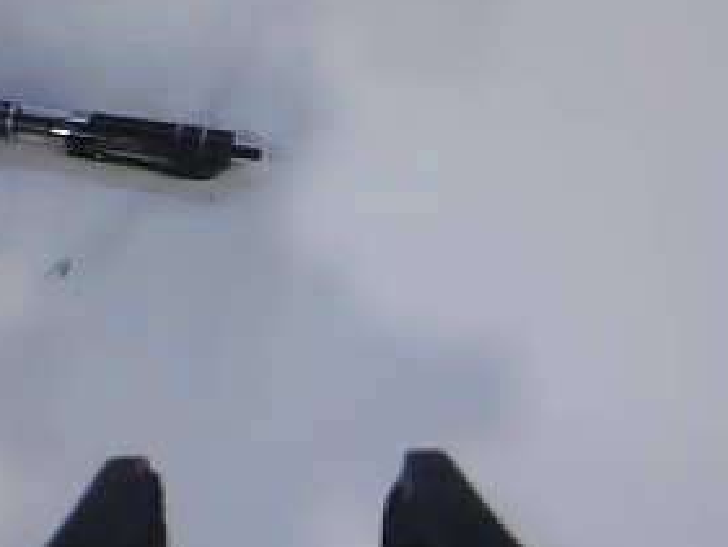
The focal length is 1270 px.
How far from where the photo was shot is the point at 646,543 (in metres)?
0.355

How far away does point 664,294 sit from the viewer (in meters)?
0.369

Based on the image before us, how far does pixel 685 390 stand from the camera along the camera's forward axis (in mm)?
363

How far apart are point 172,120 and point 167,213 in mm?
29

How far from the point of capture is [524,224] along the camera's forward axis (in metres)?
0.373

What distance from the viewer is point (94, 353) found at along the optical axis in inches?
14.40

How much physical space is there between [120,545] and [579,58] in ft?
1.016

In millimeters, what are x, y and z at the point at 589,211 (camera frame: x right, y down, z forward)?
(65, -18, 374)

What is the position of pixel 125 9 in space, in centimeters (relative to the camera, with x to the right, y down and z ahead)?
(-7.4, -8.2, 38.7)

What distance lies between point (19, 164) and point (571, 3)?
174 millimetres

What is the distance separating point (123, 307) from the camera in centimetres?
36.8

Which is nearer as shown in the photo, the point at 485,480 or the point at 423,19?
the point at 485,480

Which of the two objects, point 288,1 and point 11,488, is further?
point 288,1

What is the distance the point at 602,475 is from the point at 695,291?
59 mm

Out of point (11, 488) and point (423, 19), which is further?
point (423, 19)

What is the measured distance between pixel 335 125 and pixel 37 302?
4.04 inches

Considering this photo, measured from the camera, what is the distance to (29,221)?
37.4 centimetres

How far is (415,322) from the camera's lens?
1.205ft

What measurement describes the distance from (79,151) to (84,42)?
0.038m

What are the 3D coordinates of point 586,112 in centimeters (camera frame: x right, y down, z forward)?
(6.6, -4.8, 38.0)

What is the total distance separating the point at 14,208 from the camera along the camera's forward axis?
374 millimetres
